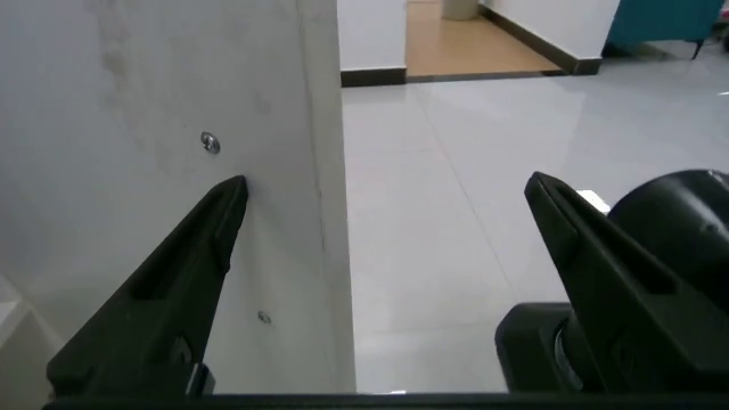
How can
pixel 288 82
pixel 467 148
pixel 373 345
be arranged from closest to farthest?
1. pixel 288 82
2. pixel 373 345
3. pixel 467 148

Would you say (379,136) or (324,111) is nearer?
(324,111)

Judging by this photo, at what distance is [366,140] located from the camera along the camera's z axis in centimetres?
136.6

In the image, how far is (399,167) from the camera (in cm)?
124.0

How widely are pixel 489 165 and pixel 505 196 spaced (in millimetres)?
167

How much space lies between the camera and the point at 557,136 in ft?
4.702

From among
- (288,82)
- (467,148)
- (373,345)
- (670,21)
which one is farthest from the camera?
(670,21)

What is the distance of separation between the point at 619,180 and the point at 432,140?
24.79 inches

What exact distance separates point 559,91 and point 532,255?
1127 millimetres

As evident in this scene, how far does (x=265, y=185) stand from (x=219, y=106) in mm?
28

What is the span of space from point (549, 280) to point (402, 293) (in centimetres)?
37.7

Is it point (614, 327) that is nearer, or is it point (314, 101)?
point (614, 327)

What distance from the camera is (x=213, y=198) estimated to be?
11.0 centimetres

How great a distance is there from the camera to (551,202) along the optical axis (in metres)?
0.110

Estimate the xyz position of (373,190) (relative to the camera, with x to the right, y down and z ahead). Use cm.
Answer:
(2.6, -5.7, 114.4)

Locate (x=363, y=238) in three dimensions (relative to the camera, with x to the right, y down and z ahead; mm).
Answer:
(-1, 77, 985)

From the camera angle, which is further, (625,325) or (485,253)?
(485,253)

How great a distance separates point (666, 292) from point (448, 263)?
870 mm

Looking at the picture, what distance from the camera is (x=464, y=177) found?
1.216 metres

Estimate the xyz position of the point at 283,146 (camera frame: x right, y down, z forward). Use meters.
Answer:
(-0.025, -0.019, 0.115)

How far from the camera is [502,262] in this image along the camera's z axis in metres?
0.950

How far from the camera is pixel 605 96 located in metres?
1.735

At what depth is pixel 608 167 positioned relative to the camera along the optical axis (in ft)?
4.183
